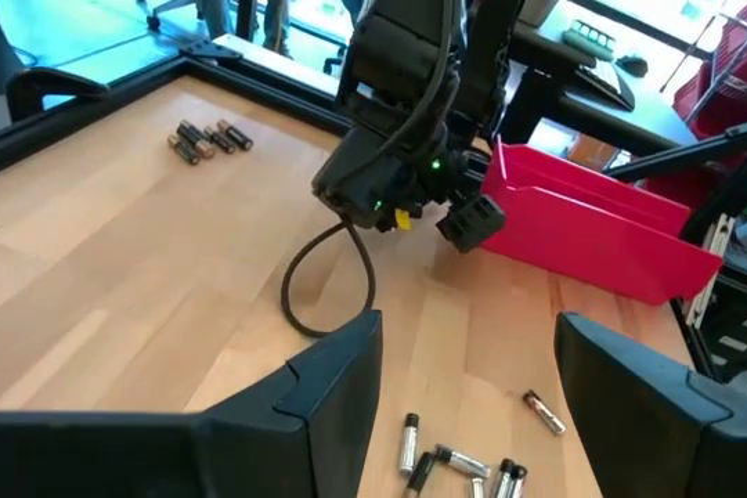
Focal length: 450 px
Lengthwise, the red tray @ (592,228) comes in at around 288mm.
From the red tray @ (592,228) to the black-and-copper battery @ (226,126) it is 429mm.
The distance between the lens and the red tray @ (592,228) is 483mm.
